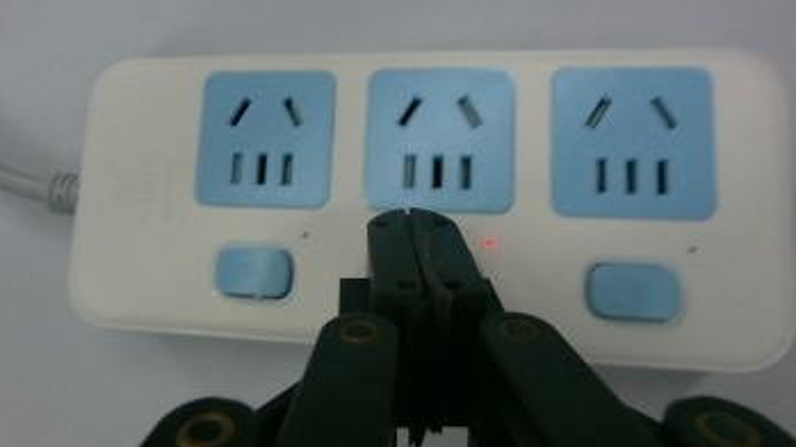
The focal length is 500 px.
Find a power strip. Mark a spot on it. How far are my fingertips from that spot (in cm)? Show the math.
Where the fingertips would meet: at (409, 249), depth ≈ 11.4 cm
Power strip: at (596, 158), depth ≈ 11.0 cm
Ahead = object depth - fingertip depth = 11.0 - 11.4 = -0.4 cm
Right of the fingertips ≈ 4.1 cm
Down from the fingertips ≈ -2.0 cm
Straight-line distance = sqrt(ahead^2 + right^2 + down^2) = sqrt((-0.4)^2 + 4.1^2 + (-2.0)^2) = 4.6 cm
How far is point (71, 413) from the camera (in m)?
0.150
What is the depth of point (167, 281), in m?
0.120
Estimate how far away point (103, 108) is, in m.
0.130
